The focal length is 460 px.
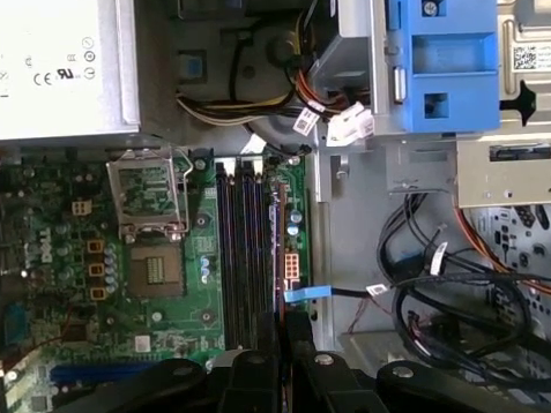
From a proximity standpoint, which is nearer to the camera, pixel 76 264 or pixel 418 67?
pixel 418 67

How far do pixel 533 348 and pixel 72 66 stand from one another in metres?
0.329

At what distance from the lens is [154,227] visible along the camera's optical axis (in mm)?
342

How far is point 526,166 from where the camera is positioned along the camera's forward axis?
21.4 cm

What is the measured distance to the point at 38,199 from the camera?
1.117 ft

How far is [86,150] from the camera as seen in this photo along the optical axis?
13.53 inches

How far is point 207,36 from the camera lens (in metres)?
0.348

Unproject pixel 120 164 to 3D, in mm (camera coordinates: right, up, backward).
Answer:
(-111, 30, -320)

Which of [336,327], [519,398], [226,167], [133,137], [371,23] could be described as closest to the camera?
[371,23]

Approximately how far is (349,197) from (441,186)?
3.08 inches

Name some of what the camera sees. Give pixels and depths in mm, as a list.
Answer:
- motherboard [164, 315]: 356 mm
- power supply [1, 51]: 194 mm

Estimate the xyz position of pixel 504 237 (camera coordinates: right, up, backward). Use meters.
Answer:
(0.174, -0.023, -0.360)

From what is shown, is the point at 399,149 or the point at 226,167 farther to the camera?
the point at 226,167

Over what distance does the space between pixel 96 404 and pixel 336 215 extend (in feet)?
0.977

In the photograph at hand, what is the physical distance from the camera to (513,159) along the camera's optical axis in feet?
0.699

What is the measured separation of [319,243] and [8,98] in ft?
0.807

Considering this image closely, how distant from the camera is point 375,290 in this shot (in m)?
0.339

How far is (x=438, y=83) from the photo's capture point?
0.651 feet
